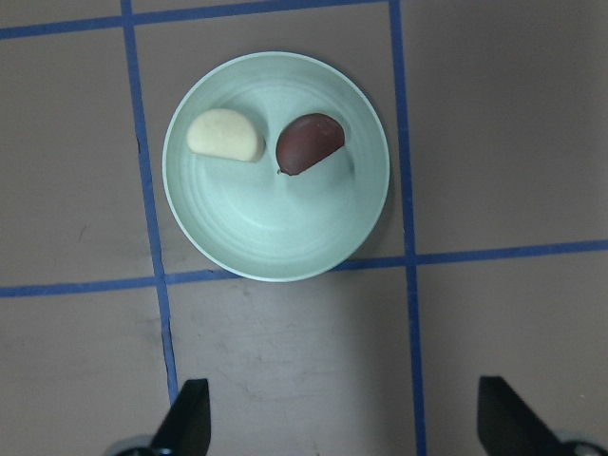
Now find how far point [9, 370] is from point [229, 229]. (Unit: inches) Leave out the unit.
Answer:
10.7
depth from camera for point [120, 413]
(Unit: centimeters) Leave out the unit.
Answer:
44.6
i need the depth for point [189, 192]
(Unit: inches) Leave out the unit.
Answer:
16.0
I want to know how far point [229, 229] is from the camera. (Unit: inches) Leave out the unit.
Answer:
16.3
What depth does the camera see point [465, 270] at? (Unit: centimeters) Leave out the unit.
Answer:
41.9
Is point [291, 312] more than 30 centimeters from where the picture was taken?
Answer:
yes
